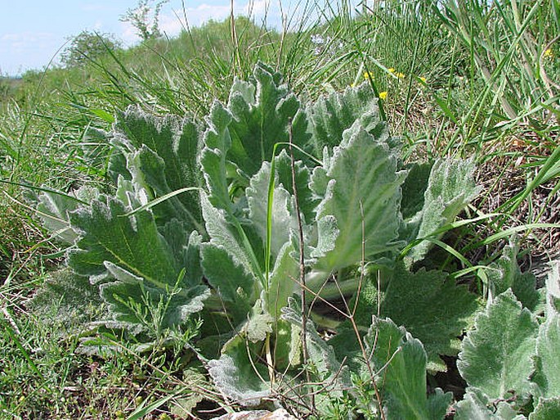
Query: Between the surface at (283, 214) and the thin twig at (302, 256), how far is it? (in cm)
Result: Roughly 14.5 cm.
Query: How far is the surface at (148, 137) beyond the thin twig at (302, 256) as seen from the camera? (in cm)
Result: Roughly 26.4 cm.
Query: 200 cm: is the surface at (283, 214) farther than that from the camera?
Result: No.
